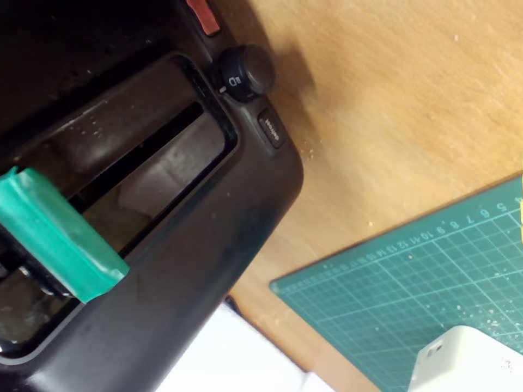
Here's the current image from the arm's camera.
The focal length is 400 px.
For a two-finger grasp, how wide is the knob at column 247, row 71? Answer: Approximately 4 centimetres.
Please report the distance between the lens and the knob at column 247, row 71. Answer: Approximately 27 centimetres.
